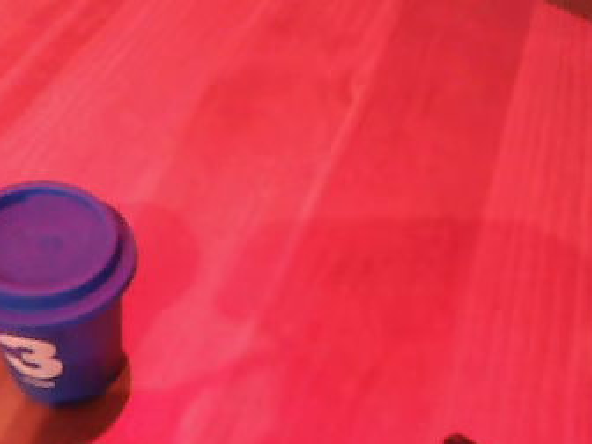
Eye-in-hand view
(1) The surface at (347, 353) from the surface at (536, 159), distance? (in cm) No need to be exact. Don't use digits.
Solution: Ten centimetres.
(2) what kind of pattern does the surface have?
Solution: It has wood grain running in long streaks, with visible plank lines.
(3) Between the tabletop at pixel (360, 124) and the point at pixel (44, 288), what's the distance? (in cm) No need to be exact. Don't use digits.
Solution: Fourteen centimetres.
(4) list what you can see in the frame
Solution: A lidded cup on a wooden surface, plus a small dark bit of something at the bottom edge.
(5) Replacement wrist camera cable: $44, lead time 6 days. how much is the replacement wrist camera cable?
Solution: The replacement wrist camera cable costs $44.
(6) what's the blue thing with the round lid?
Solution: a lidded cup
